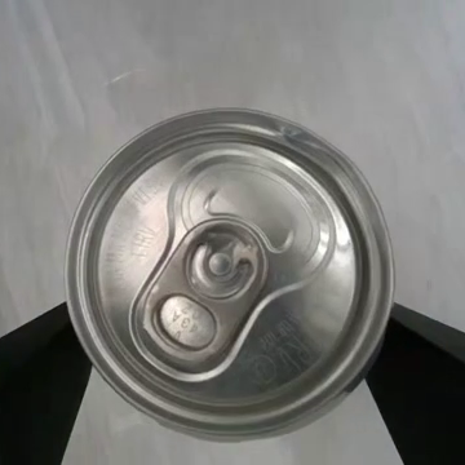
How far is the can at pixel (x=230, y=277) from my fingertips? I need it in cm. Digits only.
3.2
